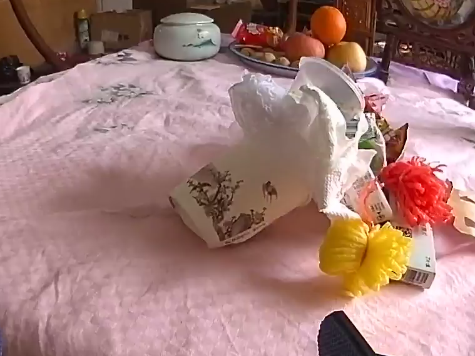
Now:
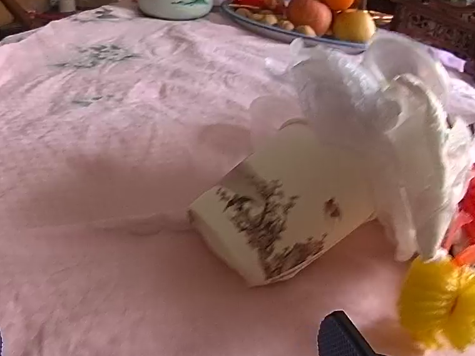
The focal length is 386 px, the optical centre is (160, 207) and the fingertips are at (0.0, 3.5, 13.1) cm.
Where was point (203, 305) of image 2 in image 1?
[174, 258]
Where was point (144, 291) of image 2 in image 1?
[134, 249]
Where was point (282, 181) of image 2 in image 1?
[231, 171]
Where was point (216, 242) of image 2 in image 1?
[187, 217]
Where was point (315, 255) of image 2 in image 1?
[259, 224]
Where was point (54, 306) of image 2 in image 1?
[69, 257]
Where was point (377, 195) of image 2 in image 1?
[309, 179]
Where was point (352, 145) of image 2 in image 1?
[270, 139]
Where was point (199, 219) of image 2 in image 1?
[177, 203]
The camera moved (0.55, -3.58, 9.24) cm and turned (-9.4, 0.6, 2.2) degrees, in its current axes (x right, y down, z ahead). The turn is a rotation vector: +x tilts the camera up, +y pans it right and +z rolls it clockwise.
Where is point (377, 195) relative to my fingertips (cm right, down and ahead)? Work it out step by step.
Same point in image 1: (309, 179)
Lens distortion: too large to triangulate
Depth ≈ 16.1 cm
Right of the camera ≈ 10.2 cm
Down from the camera ≈ -0.6 cm
Offset = (right, down, depth) − fingertips = (10.2, -0.6, 16.1) − (0.0, 3.5, 13.1) = (10.2, -4.1, 3.0) cm
If I closed now, would that point be between the fingertips? no
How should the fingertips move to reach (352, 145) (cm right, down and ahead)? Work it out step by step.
Same point in image 1: (270, 139)
Lens distortion: too large to triangulate
Depth ≈ 15.6 cm
Right of the camera ≈ 8.6 cm
Down from the camera ≈ -2.8 cm
Offset = (right, down, depth) − fingertips = (8.6, -2.8, 15.6) − (0.0, 3.5, 13.1) = (8.6, -6.3, 2.5) cm
If I closed now, would that point be between the fingertips? no
